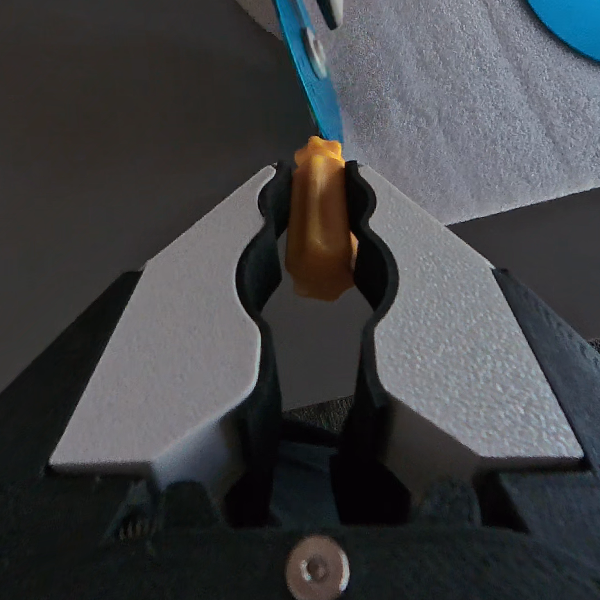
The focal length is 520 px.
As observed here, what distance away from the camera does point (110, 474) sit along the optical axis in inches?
2.72

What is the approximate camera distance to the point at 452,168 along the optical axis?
0.23 m

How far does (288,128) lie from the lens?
0.22 meters

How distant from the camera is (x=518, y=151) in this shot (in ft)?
0.75

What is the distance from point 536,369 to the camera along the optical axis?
76 mm

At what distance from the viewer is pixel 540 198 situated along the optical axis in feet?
0.74

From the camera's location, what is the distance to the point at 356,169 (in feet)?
0.40

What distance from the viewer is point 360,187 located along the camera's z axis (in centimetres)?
11.7

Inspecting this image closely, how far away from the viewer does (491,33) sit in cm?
24.0
